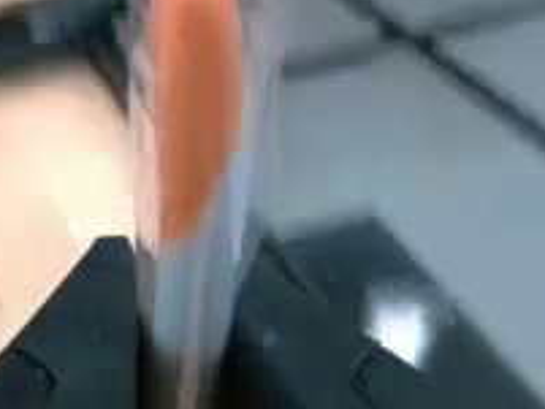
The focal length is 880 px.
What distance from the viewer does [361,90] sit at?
2.096 metres

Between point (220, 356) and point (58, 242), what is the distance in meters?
0.375

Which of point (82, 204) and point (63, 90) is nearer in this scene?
point (82, 204)

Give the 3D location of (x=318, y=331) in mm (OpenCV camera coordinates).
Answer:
(4, 11, 82)

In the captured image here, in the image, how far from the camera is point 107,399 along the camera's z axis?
0.066 meters

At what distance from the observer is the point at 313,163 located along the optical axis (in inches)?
73.92

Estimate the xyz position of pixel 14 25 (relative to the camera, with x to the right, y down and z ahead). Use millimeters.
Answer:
(-175, -122, 577)

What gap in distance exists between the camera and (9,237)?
0.446 meters

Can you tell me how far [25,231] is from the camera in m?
0.449

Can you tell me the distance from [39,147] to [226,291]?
44.1 centimetres

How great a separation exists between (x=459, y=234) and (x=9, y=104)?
4.266 ft

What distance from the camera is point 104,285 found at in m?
0.089

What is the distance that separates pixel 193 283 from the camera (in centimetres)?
8.3

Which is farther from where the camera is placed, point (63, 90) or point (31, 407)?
point (63, 90)

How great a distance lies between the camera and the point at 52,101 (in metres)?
0.541

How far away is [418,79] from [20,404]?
83.85 inches

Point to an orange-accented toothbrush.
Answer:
[191,120]
